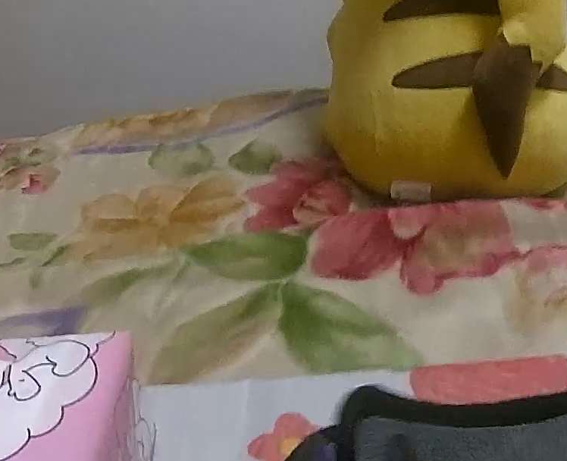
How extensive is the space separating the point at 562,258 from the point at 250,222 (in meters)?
0.231

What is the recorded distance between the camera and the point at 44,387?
6.27 inches

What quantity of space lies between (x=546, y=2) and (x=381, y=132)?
157 mm

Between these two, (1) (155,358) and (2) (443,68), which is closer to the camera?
(1) (155,358)

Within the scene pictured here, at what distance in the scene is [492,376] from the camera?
227 millimetres

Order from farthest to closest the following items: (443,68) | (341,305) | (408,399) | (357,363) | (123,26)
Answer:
(123,26) → (443,68) → (341,305) → (357,363) → (408,399)

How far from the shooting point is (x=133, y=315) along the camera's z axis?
33.8 cm

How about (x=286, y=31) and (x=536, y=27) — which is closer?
(x=536, y=27)

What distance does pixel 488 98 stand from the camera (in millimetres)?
366

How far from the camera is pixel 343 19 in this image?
47.7 cm

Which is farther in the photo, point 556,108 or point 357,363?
point 556,108

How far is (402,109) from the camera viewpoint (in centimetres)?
40.4

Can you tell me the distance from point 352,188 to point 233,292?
16.0cm

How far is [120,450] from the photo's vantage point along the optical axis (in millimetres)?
161

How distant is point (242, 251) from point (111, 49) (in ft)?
3.773

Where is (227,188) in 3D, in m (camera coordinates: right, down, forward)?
(-0.050, -0.038, 0.499)

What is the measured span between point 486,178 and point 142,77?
1.166 m

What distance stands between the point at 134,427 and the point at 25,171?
1.547 ft

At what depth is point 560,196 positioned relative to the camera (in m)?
0.432

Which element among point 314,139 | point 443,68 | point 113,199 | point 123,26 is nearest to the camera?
point 443,68

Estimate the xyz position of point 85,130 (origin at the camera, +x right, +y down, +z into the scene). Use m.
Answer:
(-0.251, -0.131, 0.677)

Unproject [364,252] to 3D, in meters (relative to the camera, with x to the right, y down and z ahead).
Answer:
(0.054, 0.014, 0.372)

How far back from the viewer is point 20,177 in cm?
55.6
